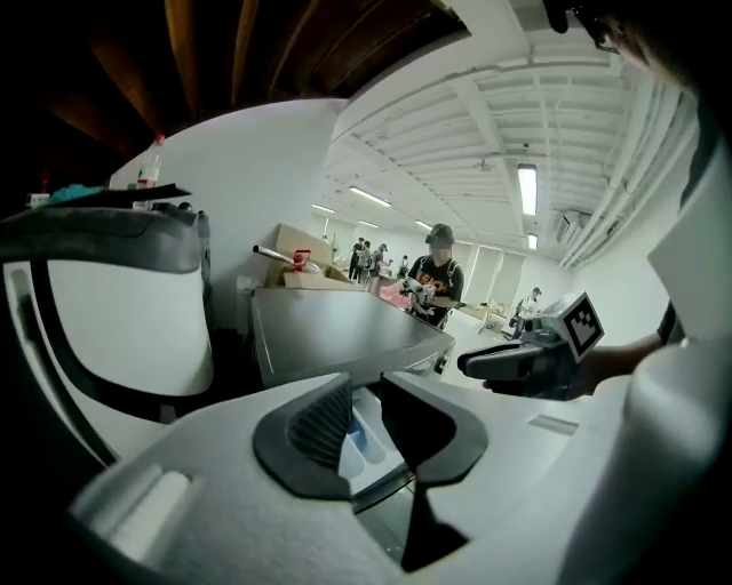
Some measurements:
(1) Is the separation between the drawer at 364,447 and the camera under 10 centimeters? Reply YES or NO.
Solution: NO.
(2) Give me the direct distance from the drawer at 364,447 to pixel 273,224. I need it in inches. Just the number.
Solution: 65.5
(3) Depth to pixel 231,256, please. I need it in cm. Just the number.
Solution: 125.3
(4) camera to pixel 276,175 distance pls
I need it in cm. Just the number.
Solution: 123.4
